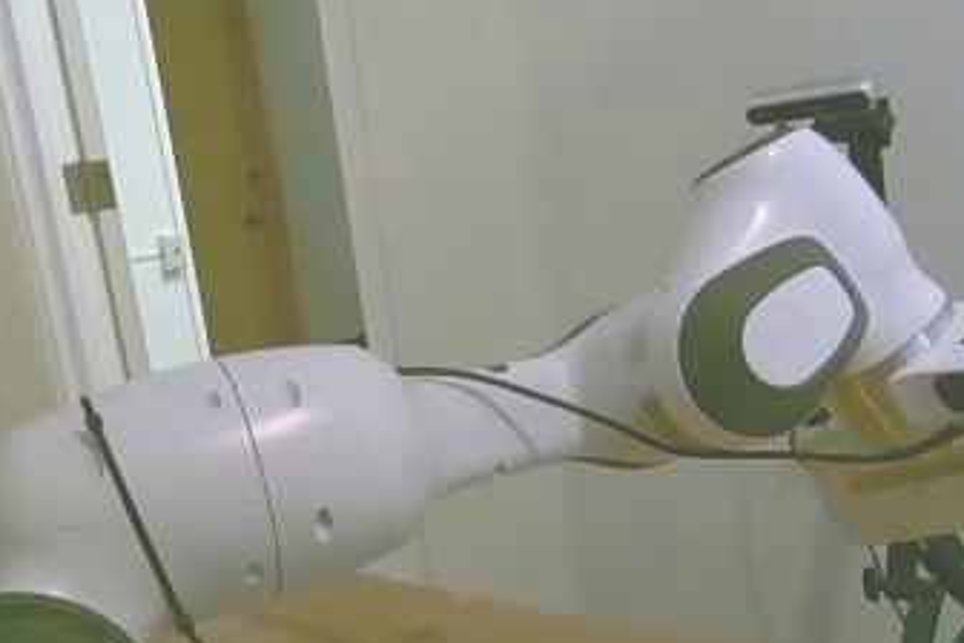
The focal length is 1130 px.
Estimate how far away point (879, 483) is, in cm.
66.7
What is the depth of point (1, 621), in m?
0.401
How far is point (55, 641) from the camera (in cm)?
40.1
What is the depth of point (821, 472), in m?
0.692
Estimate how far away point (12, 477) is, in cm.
43.2
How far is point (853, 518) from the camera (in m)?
0.698
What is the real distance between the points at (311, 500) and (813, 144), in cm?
32.5
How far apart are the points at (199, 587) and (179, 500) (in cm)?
3.9
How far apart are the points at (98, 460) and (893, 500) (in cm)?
46.1
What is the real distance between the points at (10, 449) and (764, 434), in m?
0.344
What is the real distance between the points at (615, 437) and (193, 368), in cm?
25.5
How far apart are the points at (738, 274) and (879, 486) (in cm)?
20.0
